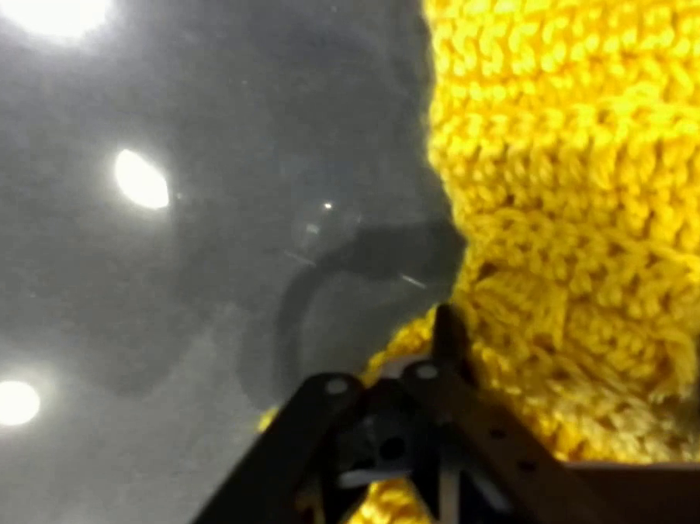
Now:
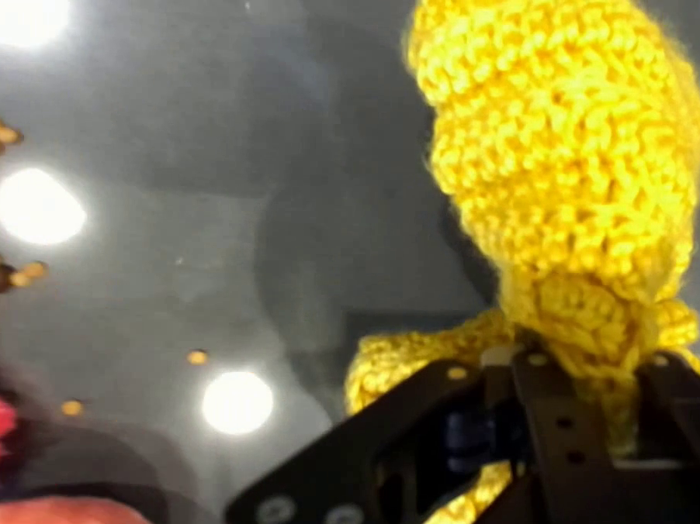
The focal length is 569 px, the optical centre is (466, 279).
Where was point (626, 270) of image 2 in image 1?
moved
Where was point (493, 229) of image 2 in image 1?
moved
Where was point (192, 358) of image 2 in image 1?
out of view
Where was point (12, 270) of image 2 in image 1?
out of view
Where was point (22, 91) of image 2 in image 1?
out of view
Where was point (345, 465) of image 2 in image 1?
on the gripper
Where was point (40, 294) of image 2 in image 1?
out of view
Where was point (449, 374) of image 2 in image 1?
on the gripper
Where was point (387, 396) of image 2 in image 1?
on the gripper
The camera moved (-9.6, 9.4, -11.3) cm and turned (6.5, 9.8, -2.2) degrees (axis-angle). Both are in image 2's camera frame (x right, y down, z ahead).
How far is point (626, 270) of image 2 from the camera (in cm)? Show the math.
Match in image 1: it moved, so can't triangulate
Depth: about 12.8 cm
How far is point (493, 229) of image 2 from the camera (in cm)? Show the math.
Match in image 1: it moved, so can't triangulate
Depth: about 13.8 cm
